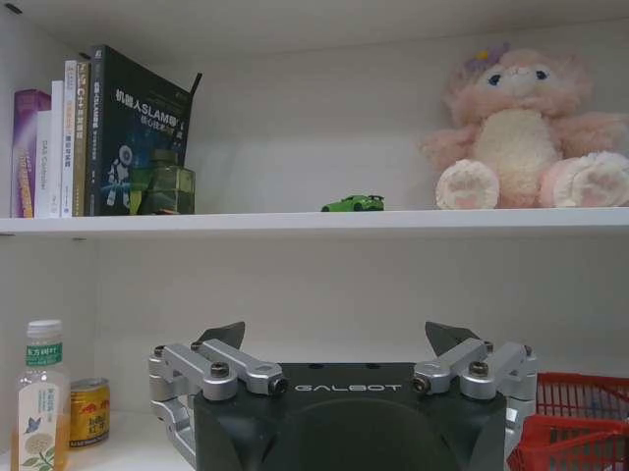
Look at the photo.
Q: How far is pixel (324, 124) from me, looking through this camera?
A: ~675mm
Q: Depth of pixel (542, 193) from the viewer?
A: ~454mm
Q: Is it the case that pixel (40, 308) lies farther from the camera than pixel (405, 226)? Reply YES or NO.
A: YES
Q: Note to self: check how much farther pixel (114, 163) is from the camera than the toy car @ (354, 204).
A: ~119mm
